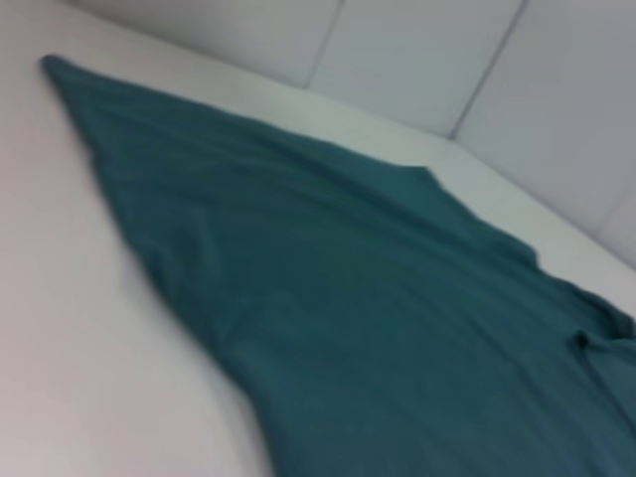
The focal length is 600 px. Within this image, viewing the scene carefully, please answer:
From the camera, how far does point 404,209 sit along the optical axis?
680 mm

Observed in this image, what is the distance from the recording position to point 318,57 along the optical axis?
108.0 cm

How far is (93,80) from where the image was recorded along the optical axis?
606 mm

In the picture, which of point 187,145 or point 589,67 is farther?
point 589,67

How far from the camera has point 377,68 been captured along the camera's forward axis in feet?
3.753

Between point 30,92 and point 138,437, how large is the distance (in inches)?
15.34

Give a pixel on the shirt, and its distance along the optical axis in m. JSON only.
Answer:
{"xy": [378, 299], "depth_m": 0.461}

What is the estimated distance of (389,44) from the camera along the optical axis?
112.8cm

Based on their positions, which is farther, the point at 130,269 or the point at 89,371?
the point at 130,269

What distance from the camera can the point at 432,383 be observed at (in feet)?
1.267

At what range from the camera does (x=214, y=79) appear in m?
0.872

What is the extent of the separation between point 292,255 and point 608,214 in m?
0.778

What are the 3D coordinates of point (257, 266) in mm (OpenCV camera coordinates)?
(-37, 17, 421)

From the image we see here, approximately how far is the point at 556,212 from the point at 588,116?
0.176 meters

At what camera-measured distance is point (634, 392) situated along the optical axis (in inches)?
20.02

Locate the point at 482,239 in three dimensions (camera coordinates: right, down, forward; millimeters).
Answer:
(202, -3, 718)

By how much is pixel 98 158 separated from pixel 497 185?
80.4cm

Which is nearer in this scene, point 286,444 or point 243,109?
point 286,444
